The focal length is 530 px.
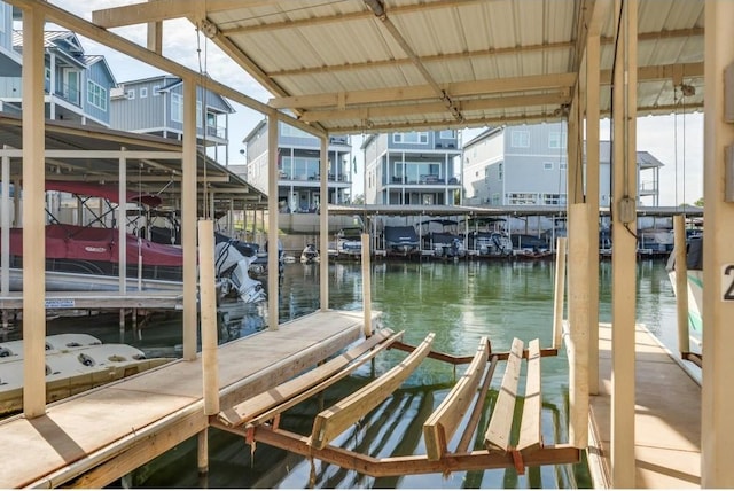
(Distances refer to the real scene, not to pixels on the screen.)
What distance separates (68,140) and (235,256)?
199 inches

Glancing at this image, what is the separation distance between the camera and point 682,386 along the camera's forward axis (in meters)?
4.68

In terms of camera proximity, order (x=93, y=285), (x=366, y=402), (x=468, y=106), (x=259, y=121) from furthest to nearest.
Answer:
(x=259, y=121) → (x=93, y=285) → (x=468, y=106) → (x=366, y=402)

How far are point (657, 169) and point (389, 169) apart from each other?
17096 mm

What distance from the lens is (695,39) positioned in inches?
225

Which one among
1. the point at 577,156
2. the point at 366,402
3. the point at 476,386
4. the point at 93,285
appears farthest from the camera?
the point at 93,285

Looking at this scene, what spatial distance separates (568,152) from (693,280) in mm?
2172

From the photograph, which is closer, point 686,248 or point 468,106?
point 686,248

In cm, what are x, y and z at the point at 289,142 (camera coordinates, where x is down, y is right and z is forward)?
(-667, -503, 3469)

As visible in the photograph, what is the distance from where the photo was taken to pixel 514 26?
5.48 metres

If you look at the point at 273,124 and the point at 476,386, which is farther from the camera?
the point at 273,124

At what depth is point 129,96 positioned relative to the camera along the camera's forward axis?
27.5m

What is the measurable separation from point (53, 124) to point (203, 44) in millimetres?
3292

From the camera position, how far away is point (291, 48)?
20.4 feet

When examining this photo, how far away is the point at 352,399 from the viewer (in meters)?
4.24

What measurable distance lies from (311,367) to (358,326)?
57.3 inches

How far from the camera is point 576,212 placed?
3.01m

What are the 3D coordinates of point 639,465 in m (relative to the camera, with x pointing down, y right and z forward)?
(1.27, 1.57, 3.08)

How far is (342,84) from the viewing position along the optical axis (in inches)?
287

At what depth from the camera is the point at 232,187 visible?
14820 millimetres

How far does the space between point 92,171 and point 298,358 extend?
797 centimetres

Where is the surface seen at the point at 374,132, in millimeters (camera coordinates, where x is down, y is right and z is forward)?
(-1875, 124, 8852)

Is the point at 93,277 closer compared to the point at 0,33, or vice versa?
the point at 93,277
